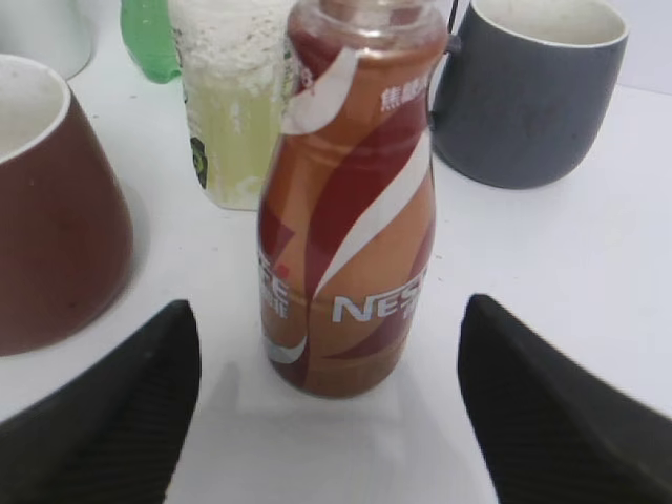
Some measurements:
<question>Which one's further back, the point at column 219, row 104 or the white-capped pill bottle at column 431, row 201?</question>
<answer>white-capped pill bottle not visible</answer>
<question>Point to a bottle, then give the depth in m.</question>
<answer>column 347, row 232, 0.13 m</answer>
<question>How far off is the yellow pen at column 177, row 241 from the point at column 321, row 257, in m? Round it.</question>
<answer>no yellow pen in this image</answer>
